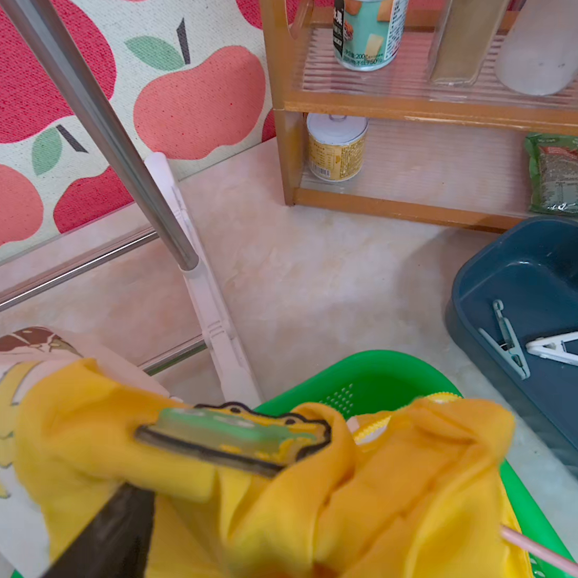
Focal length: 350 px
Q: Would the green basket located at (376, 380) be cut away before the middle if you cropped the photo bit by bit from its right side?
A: yes
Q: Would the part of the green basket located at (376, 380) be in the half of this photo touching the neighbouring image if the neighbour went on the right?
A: yes
